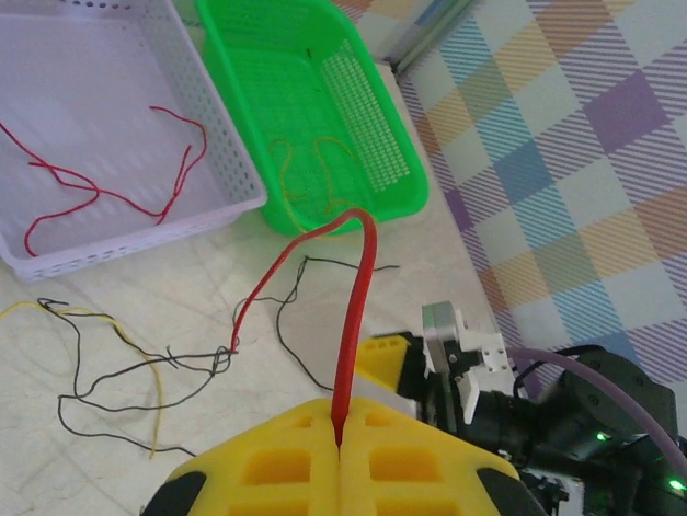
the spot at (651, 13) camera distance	60.2 cm.
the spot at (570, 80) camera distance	69.1 cm.
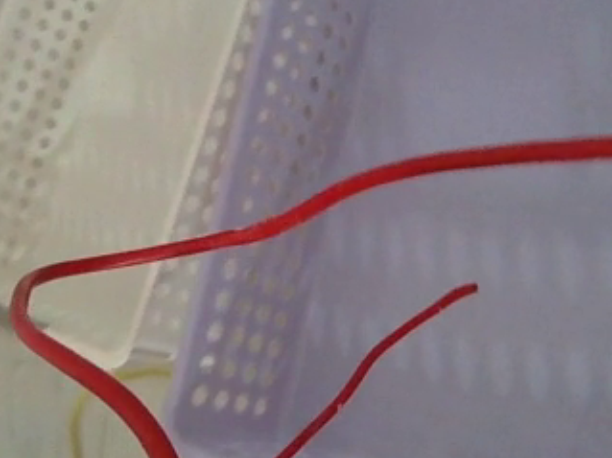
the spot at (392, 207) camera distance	38.4 cm.
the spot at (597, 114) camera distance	34.9 cm.
